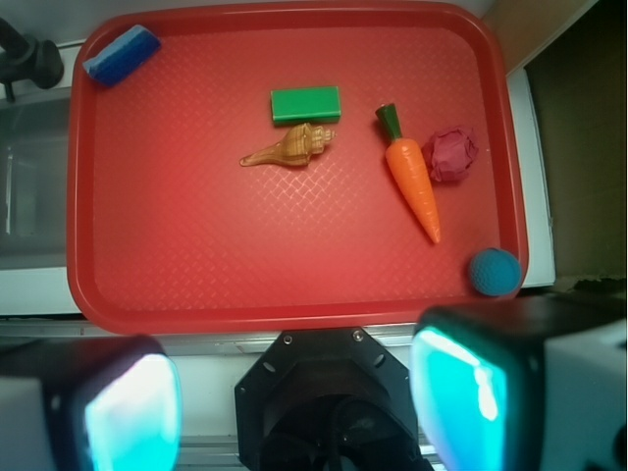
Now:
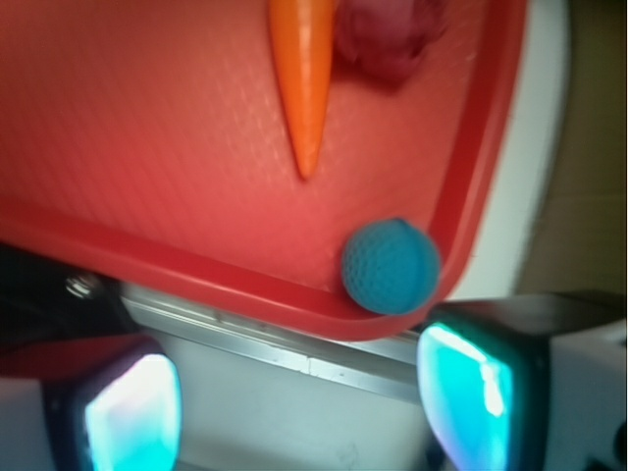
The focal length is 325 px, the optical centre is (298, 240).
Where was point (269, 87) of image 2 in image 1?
[399, 205]
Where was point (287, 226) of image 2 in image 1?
[433, 269]
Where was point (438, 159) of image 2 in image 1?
[492, 208]
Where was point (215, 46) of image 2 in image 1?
[366, 195]
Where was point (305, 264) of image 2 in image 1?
[449, 285]
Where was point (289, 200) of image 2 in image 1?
[429, 256]
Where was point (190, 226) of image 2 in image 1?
[387, 287]
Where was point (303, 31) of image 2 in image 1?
[415, 177]
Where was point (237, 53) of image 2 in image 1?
[378, 194]
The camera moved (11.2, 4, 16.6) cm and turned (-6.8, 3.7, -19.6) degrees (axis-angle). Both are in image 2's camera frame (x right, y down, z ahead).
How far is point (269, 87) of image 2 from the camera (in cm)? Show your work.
Match in image 1: (399, 205)
Lens distortion: small
Without the rotation = (399, 205) rotated by (6.8, -3.7, 19.6) degrees = (390, 200)
Disparity in x = 390 - 269 = 121 px
Pixels from centre = 390 - 298 = 92 px
Depth = (focal length * move right - pixels from centre * move ahead) / disparity = (325 * 11.2 - 92 * 16.6) / 121 = (3640 - 1527.2) / 121 = 2112.8 / 121 = 17.5 cm
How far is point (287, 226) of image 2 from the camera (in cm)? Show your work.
Match in image 1: (433, 269)
Lens distortion: small
Without the rotation = (433, 269) rotated by (6.8, -3.7, 19.6) degrees = (398, 269)
Disparity in x = 398 - 287 = 111 px
Pixels from centre = 398 - 298 = 100 px
Depth = (focal length * move right - pixels from centre * move ahead) / disparity = (325 * 11.2 - 100 * 16.6) / 111 = (3640 - 1660) / 111 = 1980 / 111 = 17.8 cm
